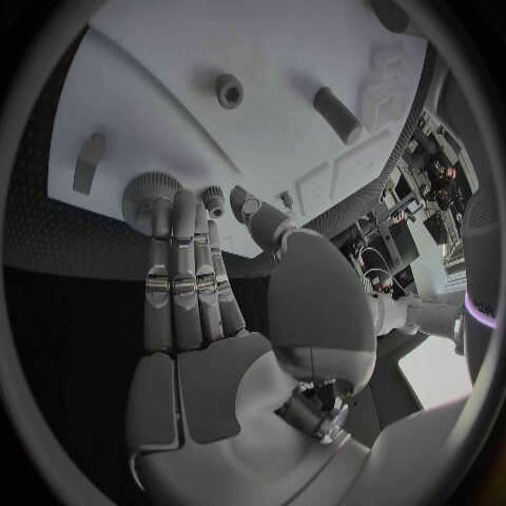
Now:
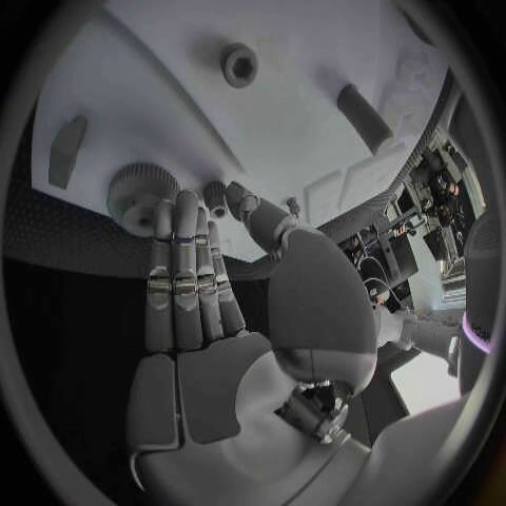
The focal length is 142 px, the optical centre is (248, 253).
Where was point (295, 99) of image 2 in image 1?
[278, 107]
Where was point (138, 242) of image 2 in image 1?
[147, 245]
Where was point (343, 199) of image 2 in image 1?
[334, 189]
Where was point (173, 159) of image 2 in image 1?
[178, 167]
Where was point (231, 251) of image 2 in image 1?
[232, 247]
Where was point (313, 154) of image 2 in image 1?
[299, 151]
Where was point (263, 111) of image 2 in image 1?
[251, 120]
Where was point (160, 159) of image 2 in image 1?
[168, 168]
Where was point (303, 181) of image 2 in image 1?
[293, 176]
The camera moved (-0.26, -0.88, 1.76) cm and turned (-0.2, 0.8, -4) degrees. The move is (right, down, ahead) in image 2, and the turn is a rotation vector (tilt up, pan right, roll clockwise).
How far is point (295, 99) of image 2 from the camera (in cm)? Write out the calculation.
Same point in image 1: (278, 107)
Lens distortion: too large to triangulate
Depth by eye: about 6.7 cm
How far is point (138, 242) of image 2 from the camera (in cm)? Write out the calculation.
Same point in image 1: (147, 245)
Lens distortion: too large to triangulate
Depth by eye: about 14.5 cm
